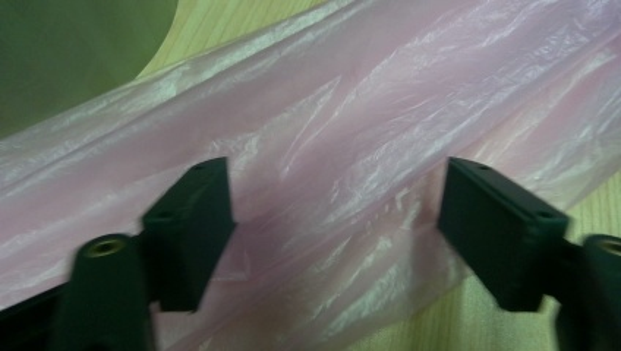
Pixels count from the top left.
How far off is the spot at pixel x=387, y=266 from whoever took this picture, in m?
Looks like 0.10 m.
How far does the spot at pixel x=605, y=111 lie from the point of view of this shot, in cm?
Somewhere near 12 cm.
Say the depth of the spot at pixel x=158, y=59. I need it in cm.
Its depth is about 13 cm.
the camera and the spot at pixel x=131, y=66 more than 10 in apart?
No.
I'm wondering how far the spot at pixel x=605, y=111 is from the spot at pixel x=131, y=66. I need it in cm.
About 19 cm, straight-line.
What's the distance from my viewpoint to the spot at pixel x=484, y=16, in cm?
About 14 cm from the camera.
